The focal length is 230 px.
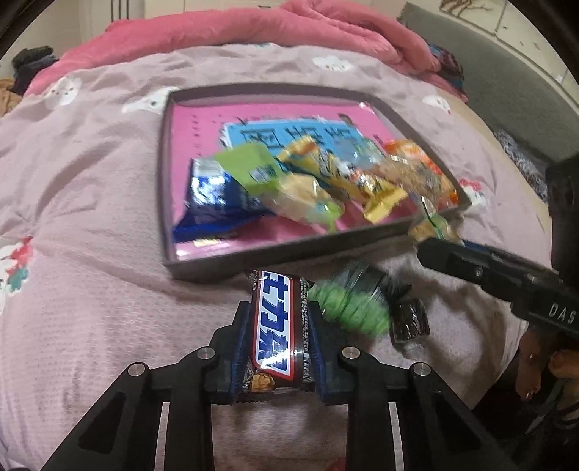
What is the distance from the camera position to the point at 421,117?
0.341 metres

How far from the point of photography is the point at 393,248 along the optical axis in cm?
18.5

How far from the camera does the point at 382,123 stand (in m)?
0.300

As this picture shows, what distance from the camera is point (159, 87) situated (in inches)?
9.91

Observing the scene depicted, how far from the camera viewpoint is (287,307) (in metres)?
0.105

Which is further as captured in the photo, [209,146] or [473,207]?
[473,207]

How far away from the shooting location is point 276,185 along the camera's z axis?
5.97 inches

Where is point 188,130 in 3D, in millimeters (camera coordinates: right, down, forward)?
(-104, -111, 211)

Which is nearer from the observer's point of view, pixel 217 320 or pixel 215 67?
pixel 217 320

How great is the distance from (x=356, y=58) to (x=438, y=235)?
523 mm

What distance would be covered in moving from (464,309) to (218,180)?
0.233 m

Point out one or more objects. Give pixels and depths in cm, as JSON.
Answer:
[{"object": "chocolate bar", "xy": [274, 326], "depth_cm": 9.8}, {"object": "tray", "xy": [164, 200], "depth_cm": 14.1}]

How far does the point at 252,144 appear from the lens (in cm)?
16.2

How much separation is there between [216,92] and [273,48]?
11.09 inches

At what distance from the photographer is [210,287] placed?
13.2cm

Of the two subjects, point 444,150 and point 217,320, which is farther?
point 444,150

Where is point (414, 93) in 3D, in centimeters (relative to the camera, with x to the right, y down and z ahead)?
(31.2, -35.8, 44.4)

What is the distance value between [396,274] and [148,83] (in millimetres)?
394
